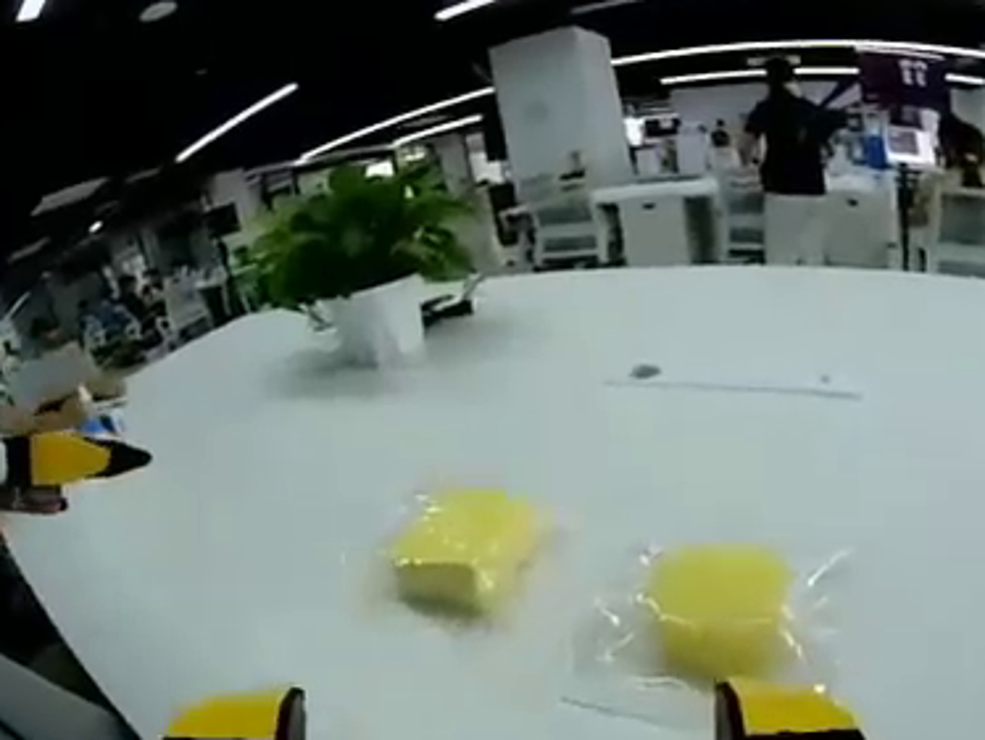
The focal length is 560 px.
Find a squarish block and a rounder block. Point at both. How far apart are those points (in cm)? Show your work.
Squarish block: pixel (464, 549), depth: about 35.6 cm
Rounder block: pixel (720, 607), depth: about 26.7 cm
Offset in the image plane: about 14.0 cm
Depth offset = 35.6 - 26.7 = 8.9 cm
Straight-line distance = sqrt(offset in the image plane^2 + depth offset^2) = sqrt(14.0^2 + 8.9^2) = 16.6 cm
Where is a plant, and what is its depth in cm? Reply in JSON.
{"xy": [362, 251], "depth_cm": 76.4}
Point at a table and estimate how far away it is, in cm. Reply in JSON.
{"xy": [983, 512], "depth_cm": 30.6}
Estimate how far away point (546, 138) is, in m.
4.966
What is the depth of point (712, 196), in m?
2.910
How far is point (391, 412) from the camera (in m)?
0.700
